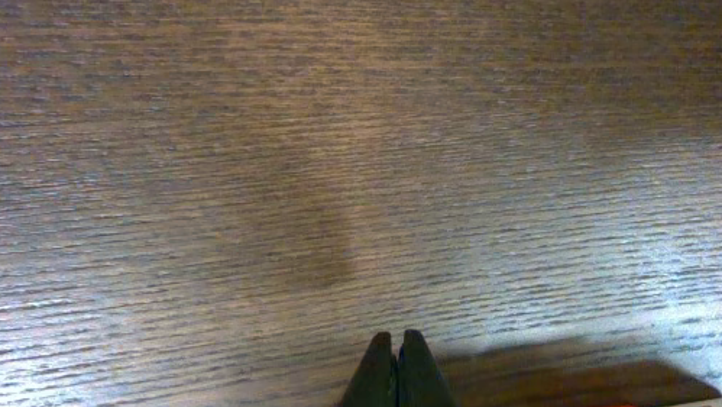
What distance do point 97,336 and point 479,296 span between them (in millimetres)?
89

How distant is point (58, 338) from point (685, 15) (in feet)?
0.534

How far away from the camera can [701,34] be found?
106 mm

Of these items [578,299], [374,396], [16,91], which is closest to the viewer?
[374,396]

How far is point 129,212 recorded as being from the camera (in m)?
0.105

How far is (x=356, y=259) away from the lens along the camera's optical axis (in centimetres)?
11.2

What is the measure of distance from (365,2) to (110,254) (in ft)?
0.253

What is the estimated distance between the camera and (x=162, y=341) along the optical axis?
0.369ft

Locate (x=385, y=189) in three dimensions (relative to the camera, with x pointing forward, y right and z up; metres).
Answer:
(0.108, 0.006, 0.003)

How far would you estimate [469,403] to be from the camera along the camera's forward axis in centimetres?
12.5

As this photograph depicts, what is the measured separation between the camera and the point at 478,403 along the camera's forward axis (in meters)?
0.125

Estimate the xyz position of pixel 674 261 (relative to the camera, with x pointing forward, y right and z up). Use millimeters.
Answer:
(120, 85, -16)

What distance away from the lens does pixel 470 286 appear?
0.382ft

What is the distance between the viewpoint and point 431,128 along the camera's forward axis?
10.6cm

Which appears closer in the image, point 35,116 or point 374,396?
point 374,396

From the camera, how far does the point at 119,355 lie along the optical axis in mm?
113

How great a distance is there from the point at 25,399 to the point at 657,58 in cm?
16.7

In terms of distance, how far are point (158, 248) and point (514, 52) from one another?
9.1 centimetres

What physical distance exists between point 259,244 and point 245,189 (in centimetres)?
1.3

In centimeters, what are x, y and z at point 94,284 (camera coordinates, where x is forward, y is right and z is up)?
(10.8, -5.8, -1.8)

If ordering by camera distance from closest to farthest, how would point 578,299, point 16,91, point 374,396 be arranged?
point 374,396
point 16,91
point 578,299

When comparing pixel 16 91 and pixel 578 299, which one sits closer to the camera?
pixel 16 91
